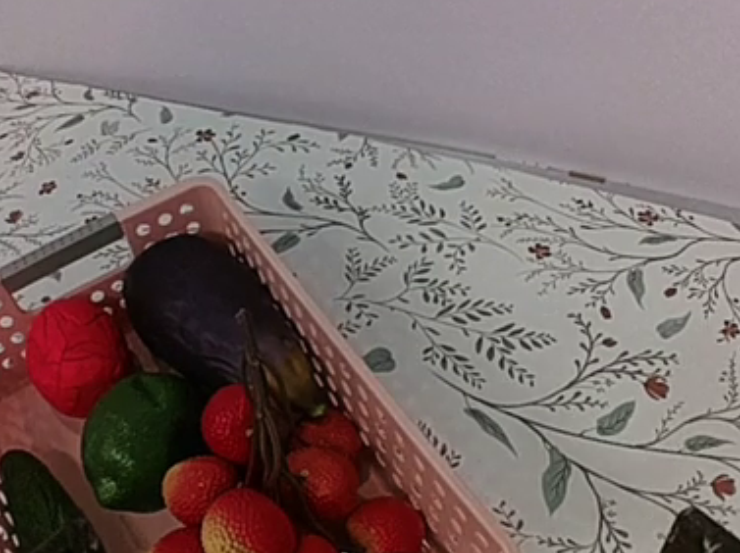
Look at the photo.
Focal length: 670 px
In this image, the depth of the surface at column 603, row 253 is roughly 446 mm.
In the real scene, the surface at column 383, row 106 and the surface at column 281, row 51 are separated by 98 mm, point to point.
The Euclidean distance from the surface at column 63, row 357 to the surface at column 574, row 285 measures 319 mm.
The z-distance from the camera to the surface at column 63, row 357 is 341 mm.
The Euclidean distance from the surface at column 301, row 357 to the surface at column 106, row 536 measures 150 mm.
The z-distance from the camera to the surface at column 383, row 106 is 542 mm.
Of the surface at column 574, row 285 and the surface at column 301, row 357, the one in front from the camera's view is the surface at column 301, row 357.
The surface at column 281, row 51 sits 534 mm from the camera.
